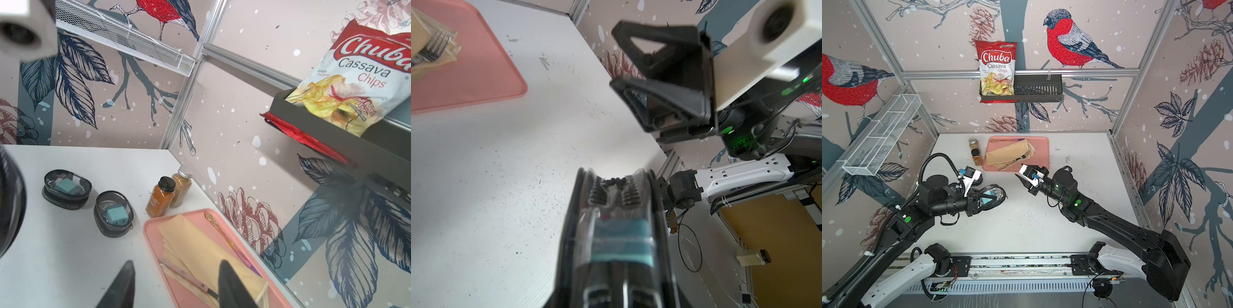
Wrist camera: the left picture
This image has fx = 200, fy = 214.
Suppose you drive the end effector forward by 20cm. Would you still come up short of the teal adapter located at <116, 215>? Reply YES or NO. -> YES.
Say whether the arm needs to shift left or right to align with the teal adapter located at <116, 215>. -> left
